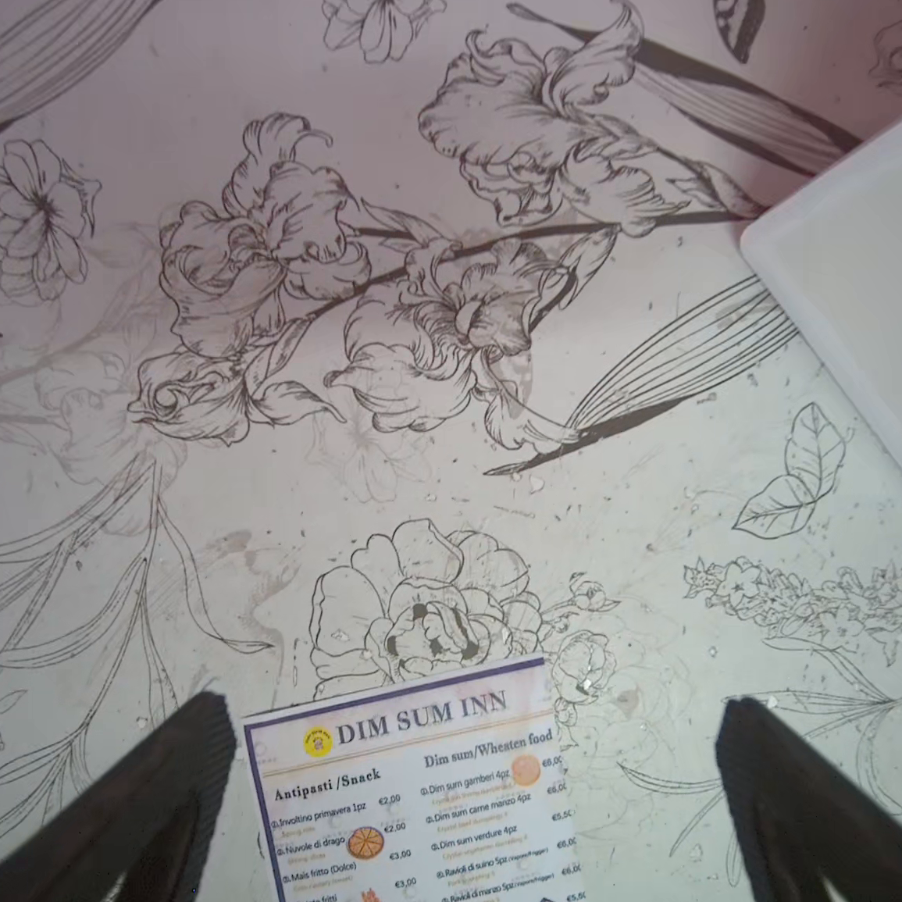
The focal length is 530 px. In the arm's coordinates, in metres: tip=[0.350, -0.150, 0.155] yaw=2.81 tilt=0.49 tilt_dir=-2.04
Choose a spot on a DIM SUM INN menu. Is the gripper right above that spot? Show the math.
DIM SUM INN menu: at (418, 798)
Where the gripper would land: (456, 552)
Gap right in the picture ≈ -0.018 m
Gap up in the picture ≈ -0.105 m
Picture right, in the arm's axes = (cos(yaw), sin(yaw)) = (cos(2.81), sin(2.81)) = (-0.946, 0.326)
Picture up, in the arm's axes = (-sin(yaw), cos(yaw)) = (-0.326, -0.946)
Move = gap right · picture right + gap up · picture up = -0.018 · (-0.946, 0.326) + (-0.105) · (-0.326, -0.946) = (0.051, 0.093) m
Goal = tip + move = (0.350, -0.150) + (0.051, 0.093) = (0.401, -0.057) m
Length of the move = √(0.051² + 0.093²) = 0.106 m
Lined up (within 0.02 m)? 0.106 ≥ 0.02, so no
